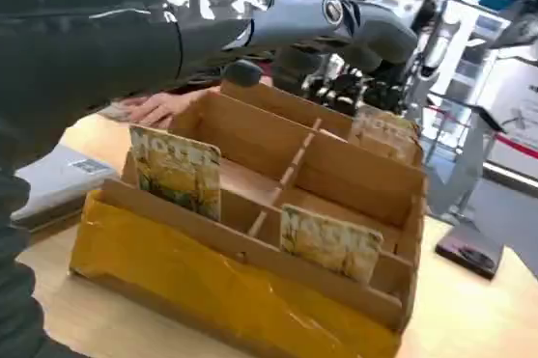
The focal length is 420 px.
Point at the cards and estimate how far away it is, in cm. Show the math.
Position in the image: (177, 171)
Opposite edges: (131, 159), (219, 184)
Size in pixels = sqrt((219 - 131)**2 + (184 - 159)**2) = 91 px
Real size ~ 5.4 cm
Depth = focal length * real size / size in pixels = 420 * 5.4 / 91 = 24.9 cm
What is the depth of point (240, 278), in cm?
22.7
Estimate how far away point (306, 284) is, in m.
0.221
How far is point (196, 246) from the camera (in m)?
0.231
